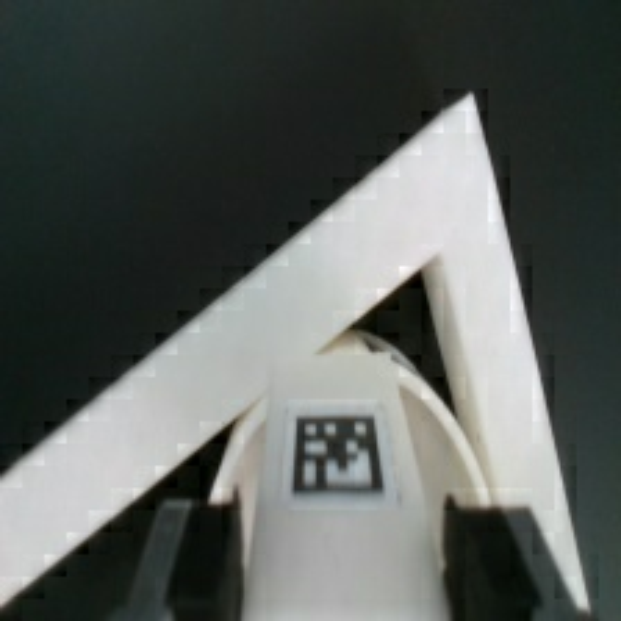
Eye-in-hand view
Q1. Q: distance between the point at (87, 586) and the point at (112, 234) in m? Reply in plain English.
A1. Roughly 0.077 meters.

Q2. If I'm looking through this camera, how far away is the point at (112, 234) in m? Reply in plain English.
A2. 0.159 meters.

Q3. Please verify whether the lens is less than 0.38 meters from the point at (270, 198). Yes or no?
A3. yes

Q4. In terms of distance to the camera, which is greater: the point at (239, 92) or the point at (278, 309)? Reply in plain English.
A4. The point at (239, 92) is the more distant one.

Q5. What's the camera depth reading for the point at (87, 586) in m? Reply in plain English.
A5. Depth: 0.168 meters.

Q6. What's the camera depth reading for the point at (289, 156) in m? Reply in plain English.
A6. Approximately 0.159 meters.

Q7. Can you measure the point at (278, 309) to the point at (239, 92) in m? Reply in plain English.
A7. I'd say 0.052 meters.

